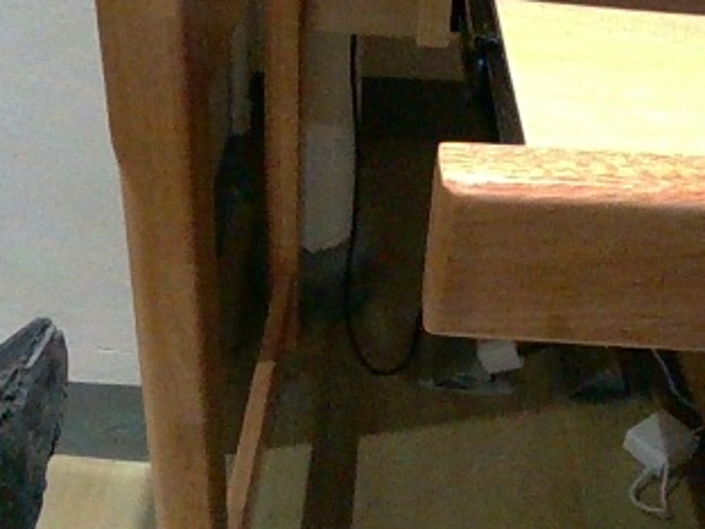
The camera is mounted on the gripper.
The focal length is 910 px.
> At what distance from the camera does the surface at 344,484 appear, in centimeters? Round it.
107 cm
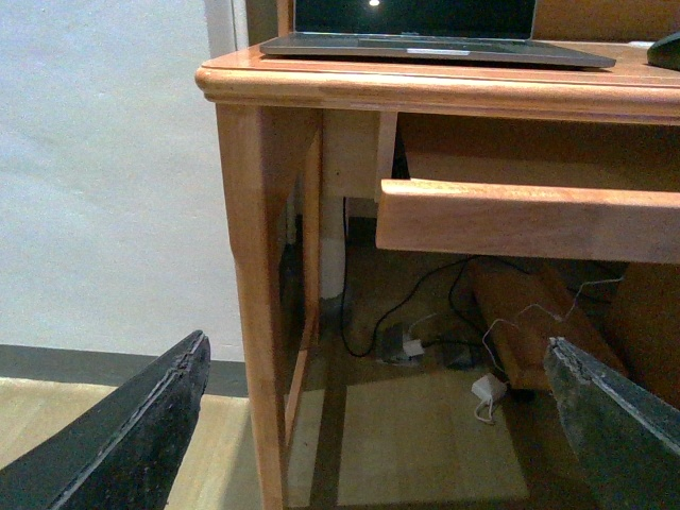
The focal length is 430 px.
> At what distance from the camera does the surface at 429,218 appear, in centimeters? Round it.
28 cm
